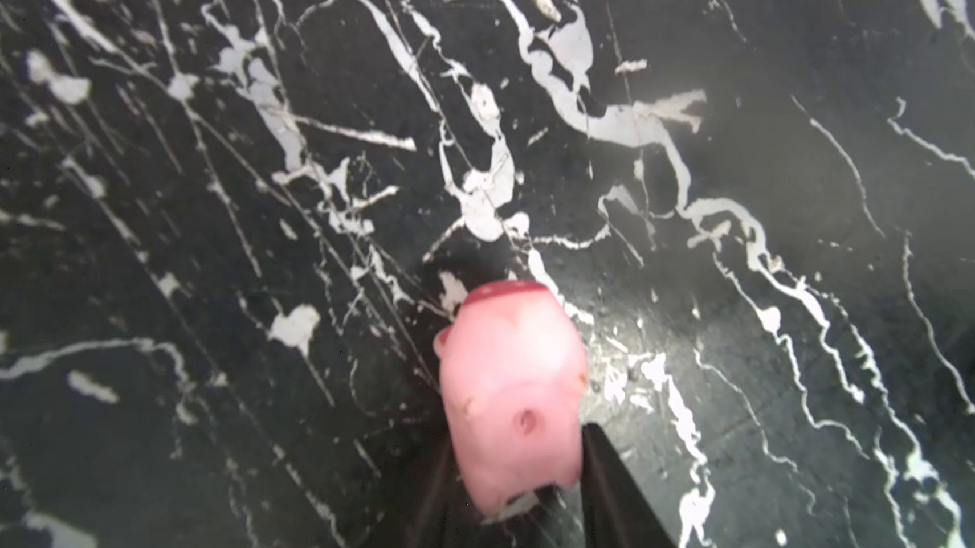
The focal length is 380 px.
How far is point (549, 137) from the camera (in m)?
0.110
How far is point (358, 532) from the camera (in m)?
0.094
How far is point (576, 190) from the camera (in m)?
0.110
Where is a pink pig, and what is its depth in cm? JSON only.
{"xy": [511, 351], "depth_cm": 7.6}
